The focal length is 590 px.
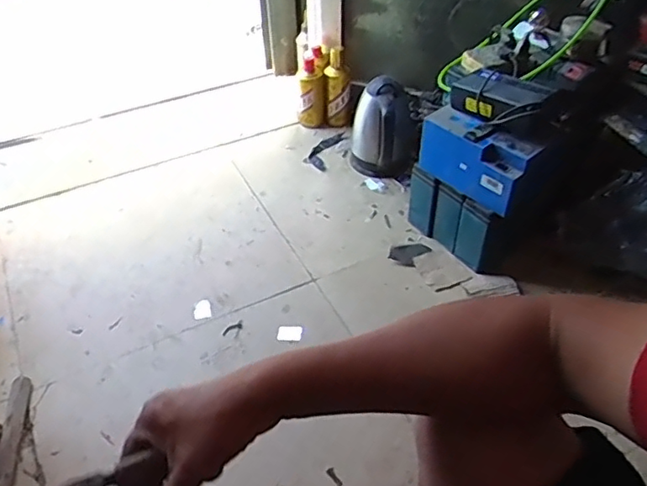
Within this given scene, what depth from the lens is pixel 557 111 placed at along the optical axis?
1127 millimetres

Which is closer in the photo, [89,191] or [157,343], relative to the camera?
[157,343]

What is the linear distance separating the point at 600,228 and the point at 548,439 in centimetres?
81.7

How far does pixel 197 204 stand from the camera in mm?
1454

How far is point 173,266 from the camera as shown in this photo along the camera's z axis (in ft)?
4.304

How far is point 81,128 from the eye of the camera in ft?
5.454

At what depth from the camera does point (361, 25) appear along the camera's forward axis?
156.4 centimetres

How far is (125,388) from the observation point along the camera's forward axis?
108.6cm

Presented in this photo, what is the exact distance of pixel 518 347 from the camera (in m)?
0.424

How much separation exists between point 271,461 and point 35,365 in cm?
49.8

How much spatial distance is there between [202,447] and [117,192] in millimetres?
1169

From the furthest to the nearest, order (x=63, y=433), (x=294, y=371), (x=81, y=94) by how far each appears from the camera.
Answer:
(x=81, y=94) > (x=63, y=433) > (x=294, y=371)

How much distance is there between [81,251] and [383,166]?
0.736 m

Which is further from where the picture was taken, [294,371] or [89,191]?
[89,191]

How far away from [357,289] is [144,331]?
1.437 feet

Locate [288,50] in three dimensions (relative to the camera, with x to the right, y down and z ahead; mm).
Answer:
(-106, -588, 1807)

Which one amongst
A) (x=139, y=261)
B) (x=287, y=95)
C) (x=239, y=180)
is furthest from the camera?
(x=287, y=95)

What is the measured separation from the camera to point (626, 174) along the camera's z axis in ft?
3.710

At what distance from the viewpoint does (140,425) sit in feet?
1.553

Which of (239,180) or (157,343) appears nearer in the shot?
(157,343)

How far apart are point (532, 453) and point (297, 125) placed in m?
1.309

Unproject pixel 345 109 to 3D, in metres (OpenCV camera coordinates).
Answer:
(0.062, -0.372, 1.656)

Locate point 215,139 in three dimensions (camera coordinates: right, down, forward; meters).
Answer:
(-0.299, -0.285, 1.641)
